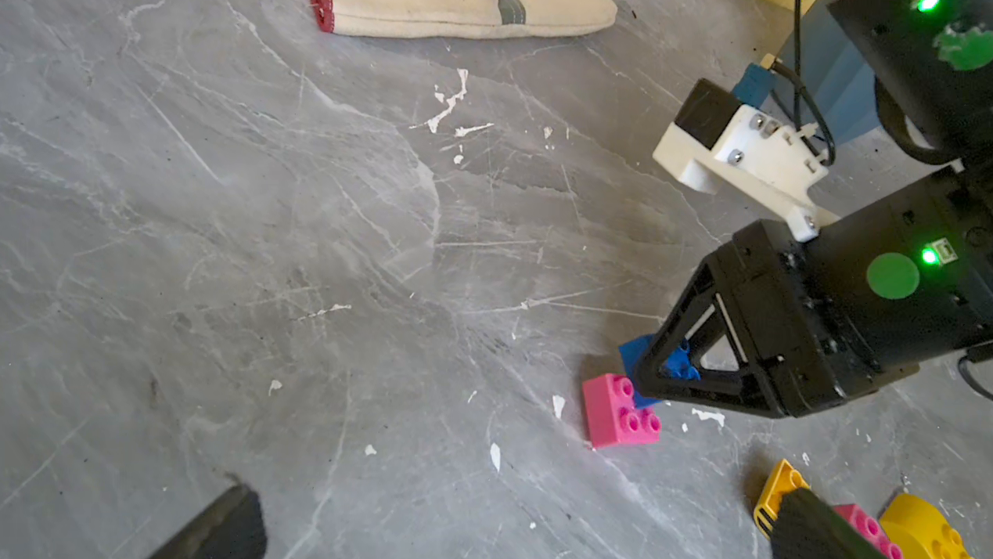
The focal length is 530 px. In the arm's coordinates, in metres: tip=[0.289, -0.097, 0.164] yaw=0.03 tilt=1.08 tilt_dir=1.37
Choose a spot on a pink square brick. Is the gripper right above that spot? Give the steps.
Pink square brick: at (623, 424)
Going straight down, the gripper lands at: (363, 549)
Offset right in the image: about 0.118 m
Offset up in the image: about 0.050 m
Image right, in the arm's axes = (cos(yaw), sin(yaw)) = (cos(0.03), sin(0.03)) = (1.000, 0.030)
Image up, in the arm's axes = (-sin(yaw), cos(yaw)) = (-0.030, 1.000)
Move = offset right * image right + offset up * image up = 0.118 * (1.000, 0.030) + 0.050 * (-0.030, 1.000) = (0.116, 0.054) m
Target = tip + move = (0.289, -0.097) + (0.116, 0.054) = (0.405, -0.043) m
Distance to move = sqrt(0.116^2 + 0.054^2) = 0.128 m
Lined up (within 0.02 m)? 0.128 >= 0.02, so no
